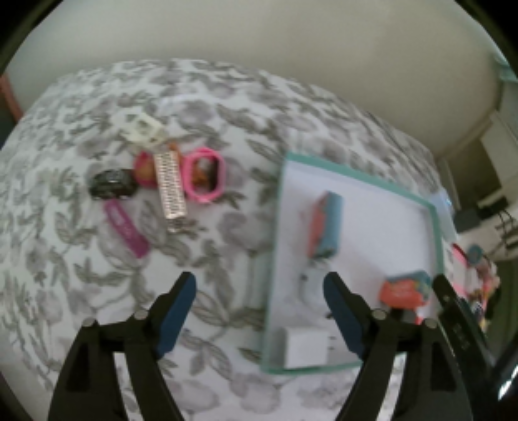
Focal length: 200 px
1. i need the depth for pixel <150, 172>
177mm.
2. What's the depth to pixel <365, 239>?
229mm.
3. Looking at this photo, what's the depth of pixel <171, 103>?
258mm.
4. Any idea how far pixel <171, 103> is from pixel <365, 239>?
354mm.
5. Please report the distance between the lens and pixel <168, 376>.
142mm.
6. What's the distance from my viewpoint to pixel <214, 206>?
214mm.
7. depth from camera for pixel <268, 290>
193mm.
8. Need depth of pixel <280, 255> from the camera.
204mm.
